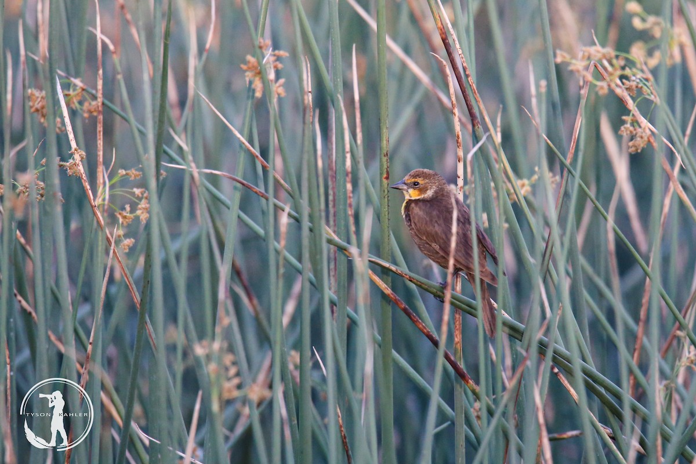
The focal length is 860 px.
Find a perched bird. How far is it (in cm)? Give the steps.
Pixel: (438, 232)
Opposite edges: (409, 173), (494, 334)
Size in the image = √((494 - 409)² + (334 - 173)²) = 182 px
True size ≈ 18.5 cm
Depth = focal length × true size / size in the image = 860 × 18.5 / 182 = 87.4 cm
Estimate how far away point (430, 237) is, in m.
0.866
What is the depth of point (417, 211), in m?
0.894
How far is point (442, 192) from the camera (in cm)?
91.1
